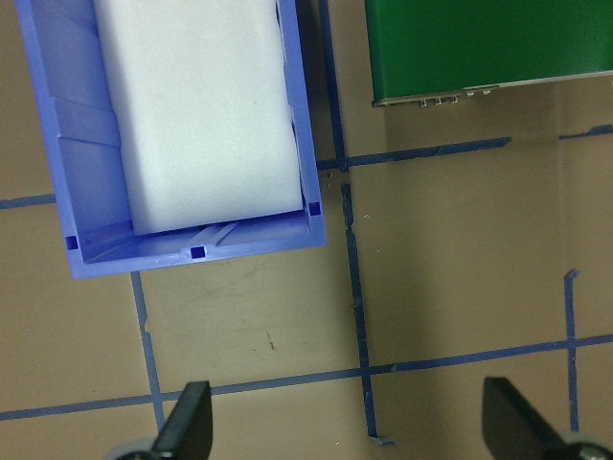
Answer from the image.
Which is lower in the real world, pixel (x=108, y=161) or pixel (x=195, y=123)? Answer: Pixel (x=195, y=123).
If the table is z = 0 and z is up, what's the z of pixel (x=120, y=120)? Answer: About 3.1 centimeters.
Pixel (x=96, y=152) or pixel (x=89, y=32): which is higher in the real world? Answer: Pixel (x=96, y=152).
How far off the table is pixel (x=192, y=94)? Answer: About 3.0 centimeters.
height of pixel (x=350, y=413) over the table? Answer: About 0.0 centimeters.
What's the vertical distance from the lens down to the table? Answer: About 47.8 centimeters.
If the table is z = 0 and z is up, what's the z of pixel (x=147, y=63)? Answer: About 3.0 centimeters.
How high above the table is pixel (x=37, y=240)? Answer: About 0.0 centimeters.
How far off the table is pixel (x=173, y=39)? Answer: About 3.0 centimeters.
